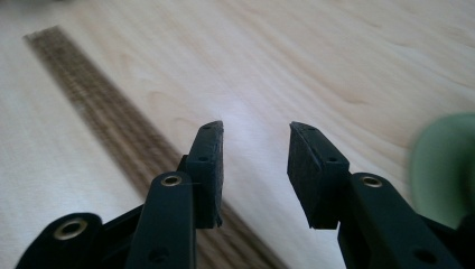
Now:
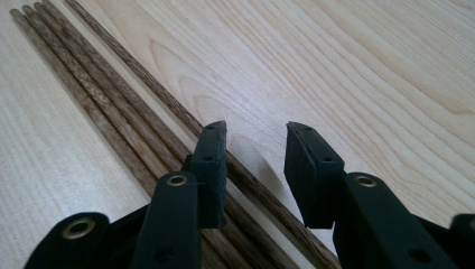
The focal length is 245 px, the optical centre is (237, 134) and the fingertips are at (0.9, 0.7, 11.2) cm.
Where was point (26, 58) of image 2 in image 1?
[31, 69]
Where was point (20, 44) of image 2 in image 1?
[28, 59]
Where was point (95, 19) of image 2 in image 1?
[84, 40]
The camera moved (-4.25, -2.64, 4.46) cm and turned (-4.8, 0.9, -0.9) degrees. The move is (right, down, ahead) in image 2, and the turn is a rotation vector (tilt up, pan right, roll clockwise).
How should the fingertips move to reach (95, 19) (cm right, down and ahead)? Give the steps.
Same point in image 1: (84, 40)
Lens distortion: small
With the camera's turn undone = (84, 40) rotated by (4.8, -0.9, 0.9) degrees = (74, 12)
Shift in x = 74 − 95 = -21 px
Pixels from centre = 74 − 237 = -163 px
Depth = (focal length × move right − pixels from centre × move ahead) / shift = (245 × (-4.25) − (-163) × 4.46) / (-21) = (-1041.25 − (-726.98)) / (-21) = -314.27 / (-21) = 15.0 cm
Right of the camera = (x − centre x) × depth / focal length = (95 − 237) × 15.0 / 245 = -8.7 cm
Down from the camera = (y − centre y) × depth / focal length = (19 − 134) × 15.0 / 245 = -7.0 cm
From the fingertips = (right, down, depth) − fingertips = (-8.7, -7.0, 15.0) − (0.9, 0.7, 11.2) = (-9.6, -7.7, 3.8) cm
Would closing now pinch that exact spot? no
